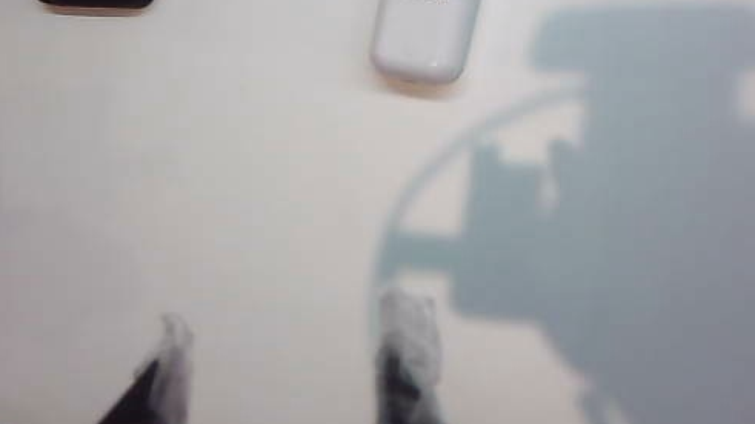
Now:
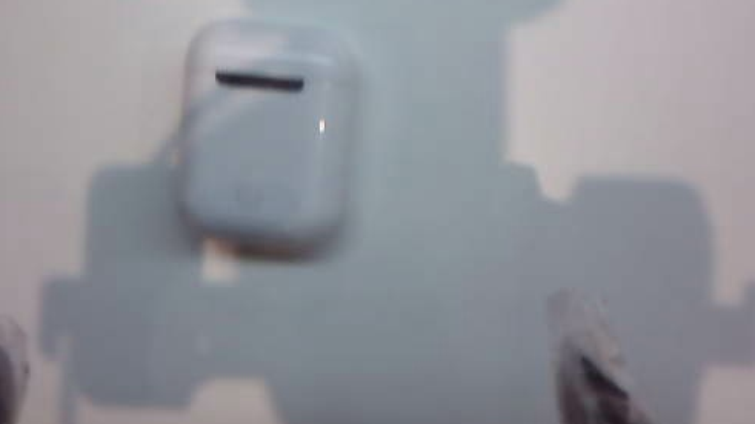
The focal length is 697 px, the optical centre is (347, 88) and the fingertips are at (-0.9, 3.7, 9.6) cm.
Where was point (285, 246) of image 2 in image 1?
[426, 87]
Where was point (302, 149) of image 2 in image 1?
[439, 28]
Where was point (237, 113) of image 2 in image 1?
[408, 6]
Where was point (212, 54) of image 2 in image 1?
out of view
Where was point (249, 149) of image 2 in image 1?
[412, 26]
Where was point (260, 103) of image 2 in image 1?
[421, 2]
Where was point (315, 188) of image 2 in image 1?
[445, 51]
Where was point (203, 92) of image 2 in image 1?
out of view
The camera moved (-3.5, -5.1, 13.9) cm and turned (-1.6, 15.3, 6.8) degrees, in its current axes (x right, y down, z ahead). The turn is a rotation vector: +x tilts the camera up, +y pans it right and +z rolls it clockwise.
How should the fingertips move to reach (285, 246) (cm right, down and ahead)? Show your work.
Same point in image 1: (426, 87)
Lens distortion: small
Without the rotation = (426, 87) rotated by (1.6, -15.3, -6.8) degrees = (237, 69)
Shift in y = 69 - 246 = -177 px
Pixels from centre = 69 - 88 = -19 px
Depth = (focal length * move down - pixels from centre * move ahead) / shift = (697 * (-5.1) - (-19) * 13.9) / (-177) = (-3554.7 - (-264.1)) / (-177) = -3290.6 / (-177) = 18.6 cm
Right of the camera = (x - centre x) * depth / focal length = (285 - 347) * 18.6 / 697 = -1.7 cm
Down from the camera = (y - centre y) * depth / focal length = (246 - 88) * 18.6 / 697 = 4.2 cm
Offset = (right, down, depth) - fingertips = (-1.7, 4.2, 18.6) - (-0.9, 3.7, 9.6) = (-0.8, 0.5, 9.0) cm
Between the fingers? no
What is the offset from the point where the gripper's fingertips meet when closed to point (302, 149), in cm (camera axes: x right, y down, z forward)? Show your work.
Same point in image 1: (439, 28)
Lens distortion: small
Without the rotation = (439, 28) rotated by (1.6, -15.3, -6.8) degrees = (243, 9)
Shift in y = 9 - 149 = -140 px
Pixels from centre = 9 - 88 = -79 px
Depth = (focal length * move down - pixels from centre * move ahead) / shift = (697 * (-5.1) - (-79) * 13.9) / (-140) = (-3554.7 - (-1098.1)) / (-140) = -2456.6 / (-140) = 17.5 cm
Right of the camera = (x - centre x) * depth / focal length = (302 - 347) * 17.5 / 697 = -1.1 cm
Down from the camera = (y - centre y) * depth / focal length = (149 - 88) * 17.5 / 697 = 1.5 cm
Offset = (right, down, depth) - fingertips = (-1.1, 1.5, 17.5) - (-0.9, 3.7, 9.6) = (-0.2, -2.2, 7.9) cm
Between the fingers? no
